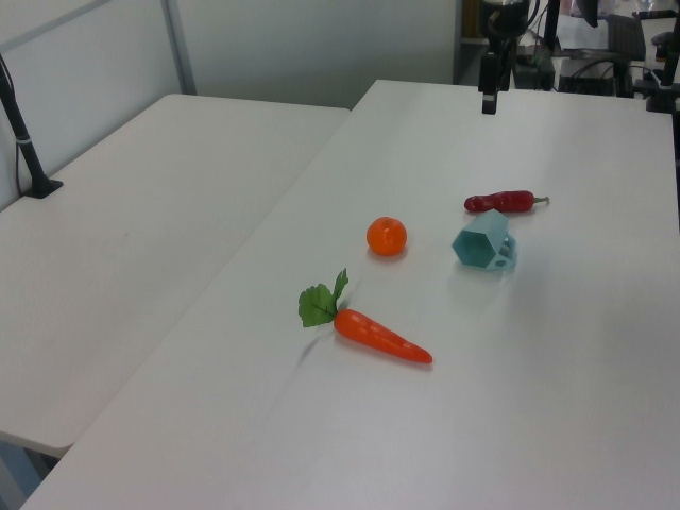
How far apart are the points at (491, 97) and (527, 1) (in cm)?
14.5
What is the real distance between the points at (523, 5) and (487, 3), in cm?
5.3
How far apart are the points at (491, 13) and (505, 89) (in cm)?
17.0
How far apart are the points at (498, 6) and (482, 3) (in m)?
0.024
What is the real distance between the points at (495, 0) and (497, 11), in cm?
1.9
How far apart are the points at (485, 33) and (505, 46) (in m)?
0.038
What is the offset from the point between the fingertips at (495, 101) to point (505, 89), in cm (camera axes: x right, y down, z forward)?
2.3, -2.6, 2.8
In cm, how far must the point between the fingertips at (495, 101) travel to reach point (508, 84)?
4.7
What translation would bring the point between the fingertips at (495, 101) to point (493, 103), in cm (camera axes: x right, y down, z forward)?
-1.5, 1.5, -4.9
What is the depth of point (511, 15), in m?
0.943
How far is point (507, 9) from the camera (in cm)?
93.9
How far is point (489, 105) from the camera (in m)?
1.012
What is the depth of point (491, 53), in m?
0.957
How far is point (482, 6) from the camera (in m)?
0.959
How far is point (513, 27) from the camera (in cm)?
95.4
